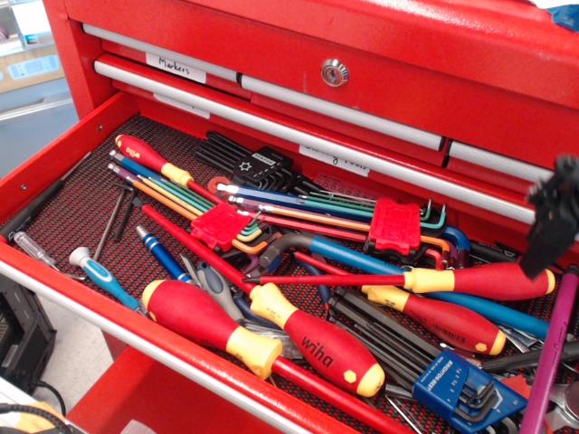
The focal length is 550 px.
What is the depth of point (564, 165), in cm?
24.7
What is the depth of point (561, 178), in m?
0.253
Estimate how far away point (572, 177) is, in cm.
24.6
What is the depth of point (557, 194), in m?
0.262
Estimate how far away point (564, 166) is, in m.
0.247
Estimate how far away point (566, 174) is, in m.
0.246
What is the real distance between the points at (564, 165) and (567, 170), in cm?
0.3
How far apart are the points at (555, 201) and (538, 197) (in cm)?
0.8
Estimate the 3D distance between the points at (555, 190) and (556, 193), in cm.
0.2
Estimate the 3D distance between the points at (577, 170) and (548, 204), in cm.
2.3
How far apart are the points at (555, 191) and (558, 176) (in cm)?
1.2
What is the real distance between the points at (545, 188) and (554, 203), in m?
0.009
